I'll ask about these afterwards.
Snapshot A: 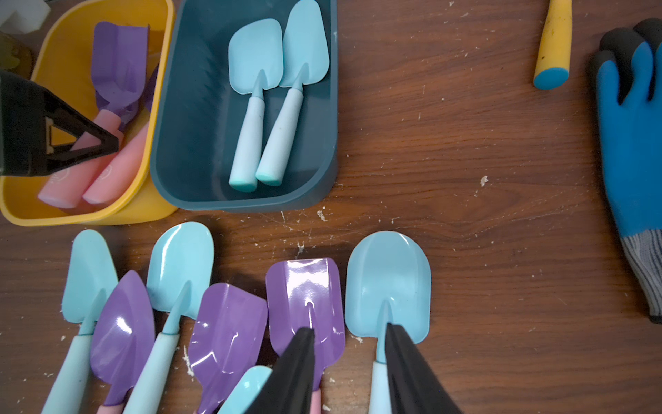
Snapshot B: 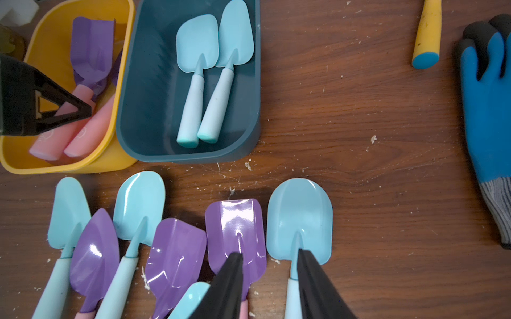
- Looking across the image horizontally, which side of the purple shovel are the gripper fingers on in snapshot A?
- right
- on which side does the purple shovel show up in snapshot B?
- left
